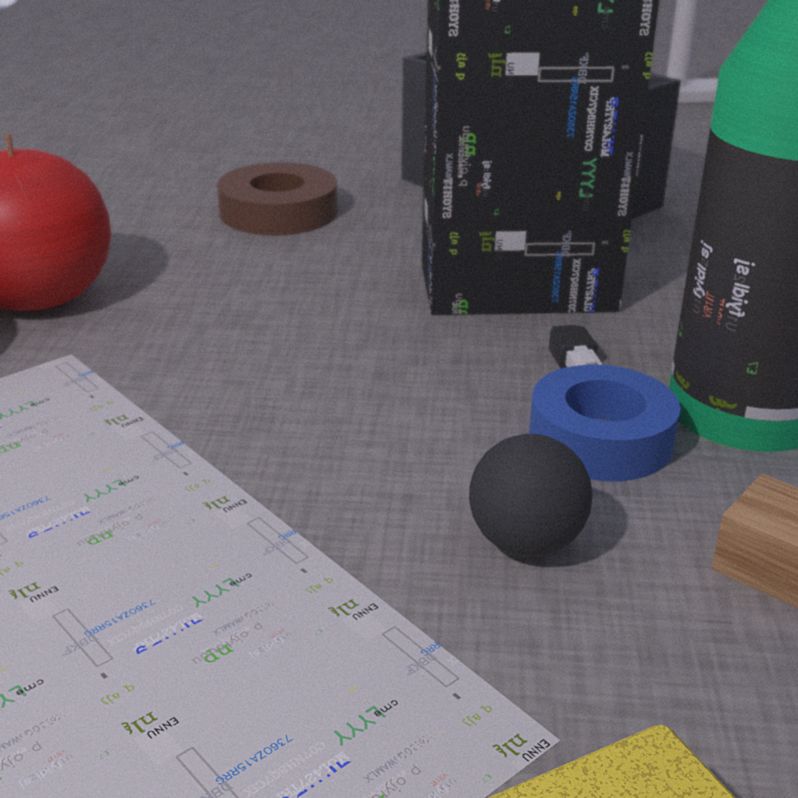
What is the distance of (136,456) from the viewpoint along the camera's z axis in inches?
17.06

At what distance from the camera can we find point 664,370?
498 mm

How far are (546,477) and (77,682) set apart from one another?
0.520 ft

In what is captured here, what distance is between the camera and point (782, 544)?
357mm

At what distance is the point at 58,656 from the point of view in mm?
340

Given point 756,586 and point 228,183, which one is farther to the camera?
point 228,183

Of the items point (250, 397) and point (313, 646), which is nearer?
point (313, 646)

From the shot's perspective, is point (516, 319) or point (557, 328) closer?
point (557, 328)

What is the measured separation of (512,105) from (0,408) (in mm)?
257

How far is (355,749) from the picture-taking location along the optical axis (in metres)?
0.310

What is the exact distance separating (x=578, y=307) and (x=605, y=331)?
2.2 cm

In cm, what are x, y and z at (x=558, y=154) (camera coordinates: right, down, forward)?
(7.3, -11.1, 50.2)

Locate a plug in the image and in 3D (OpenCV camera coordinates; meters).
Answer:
[572, 346], at (0.077, -0.023, 0.492)

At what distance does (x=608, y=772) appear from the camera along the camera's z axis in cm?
26.6

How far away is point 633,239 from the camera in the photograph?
62.7 cm

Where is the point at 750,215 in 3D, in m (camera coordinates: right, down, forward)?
(0.127, -0.066, 0.398)

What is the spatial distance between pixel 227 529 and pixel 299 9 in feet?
2.851

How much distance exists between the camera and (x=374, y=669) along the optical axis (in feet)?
1.104
